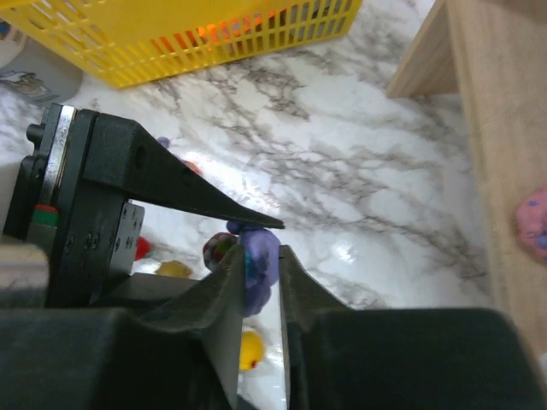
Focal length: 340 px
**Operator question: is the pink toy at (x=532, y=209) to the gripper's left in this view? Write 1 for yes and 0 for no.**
0

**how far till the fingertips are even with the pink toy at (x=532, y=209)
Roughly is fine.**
~7cm

